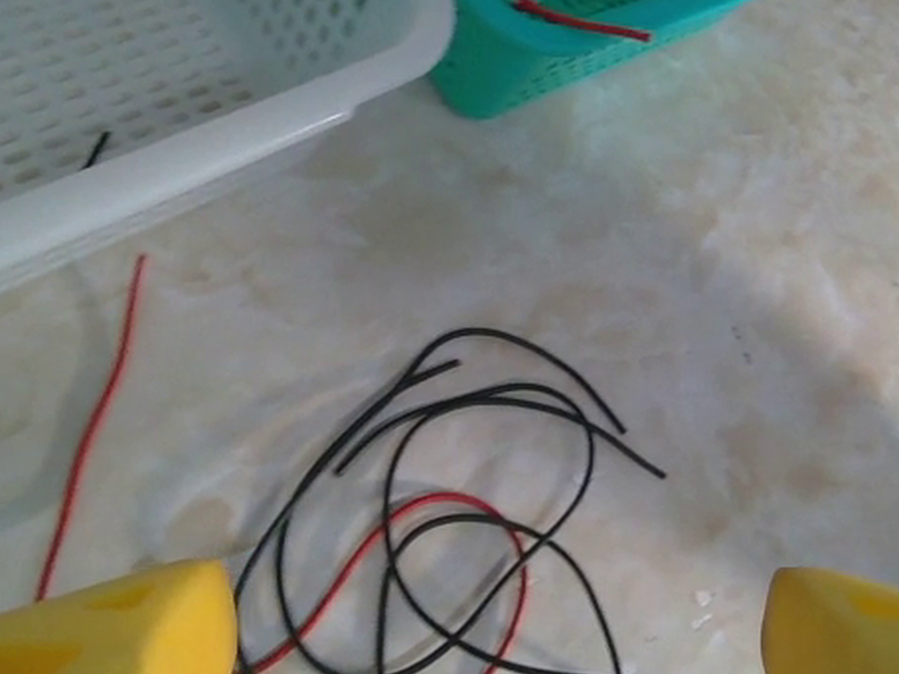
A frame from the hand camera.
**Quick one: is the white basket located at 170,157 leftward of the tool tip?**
Yep

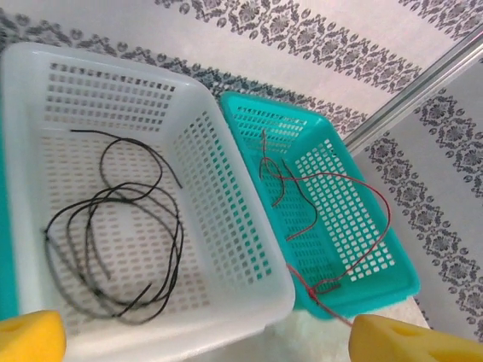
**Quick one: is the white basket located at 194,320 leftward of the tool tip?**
Yep

